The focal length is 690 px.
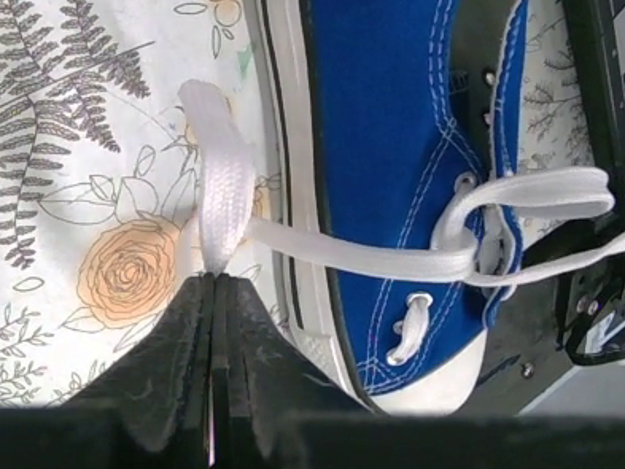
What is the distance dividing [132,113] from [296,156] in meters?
0.058

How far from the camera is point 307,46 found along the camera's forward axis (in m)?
0.203

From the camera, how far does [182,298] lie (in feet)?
0.407

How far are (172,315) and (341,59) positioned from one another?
0.369ft

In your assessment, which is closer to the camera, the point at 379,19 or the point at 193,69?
the point at 379,19

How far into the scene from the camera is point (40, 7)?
0.172 meters

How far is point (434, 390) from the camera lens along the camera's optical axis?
30.8 centimetres

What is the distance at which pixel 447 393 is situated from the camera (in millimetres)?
317

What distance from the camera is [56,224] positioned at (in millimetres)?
202

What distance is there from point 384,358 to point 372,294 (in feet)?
0.120

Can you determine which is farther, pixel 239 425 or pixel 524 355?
pixel 524 355

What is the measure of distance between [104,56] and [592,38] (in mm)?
226

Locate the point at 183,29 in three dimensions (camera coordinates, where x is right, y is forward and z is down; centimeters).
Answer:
(-3.9, 20.2, -6.2)

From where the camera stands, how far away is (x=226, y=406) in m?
0.080

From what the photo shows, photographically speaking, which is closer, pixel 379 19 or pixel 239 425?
pixel 239 425

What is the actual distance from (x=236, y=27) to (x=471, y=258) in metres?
0.103

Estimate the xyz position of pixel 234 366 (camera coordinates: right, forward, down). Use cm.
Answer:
(-1.1, 9.3, 1.8)

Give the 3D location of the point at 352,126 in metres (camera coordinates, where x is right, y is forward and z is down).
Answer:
(0.012, 0.213, -0.033)

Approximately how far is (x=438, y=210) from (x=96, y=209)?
11.1 cm

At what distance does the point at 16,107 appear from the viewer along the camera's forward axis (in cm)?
17.9

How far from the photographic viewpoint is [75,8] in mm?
178

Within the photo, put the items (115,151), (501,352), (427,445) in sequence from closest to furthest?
1. (427,445)
2. (115,151)
3. (501,352)

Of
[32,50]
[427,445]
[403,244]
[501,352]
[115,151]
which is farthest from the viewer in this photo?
[501,352]
